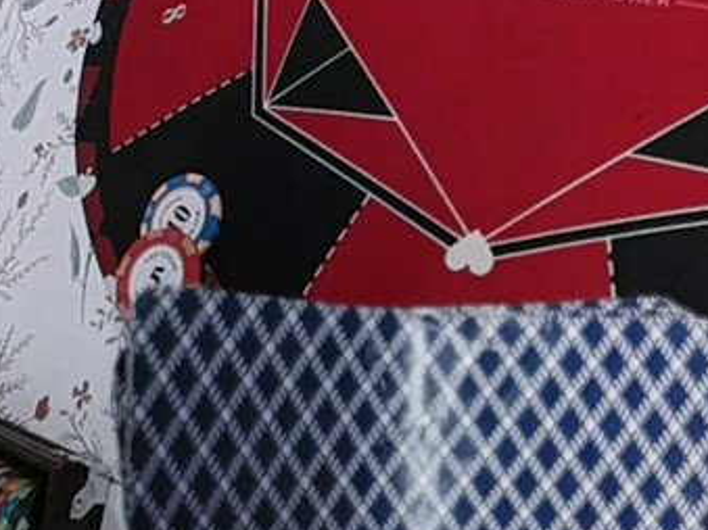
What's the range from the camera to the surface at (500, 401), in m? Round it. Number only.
0.06

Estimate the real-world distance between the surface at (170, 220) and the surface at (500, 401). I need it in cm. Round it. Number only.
24

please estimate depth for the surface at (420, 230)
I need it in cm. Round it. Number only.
25

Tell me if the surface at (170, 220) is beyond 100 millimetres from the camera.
yes

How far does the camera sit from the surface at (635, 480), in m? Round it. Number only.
0.06

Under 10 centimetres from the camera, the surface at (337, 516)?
yes

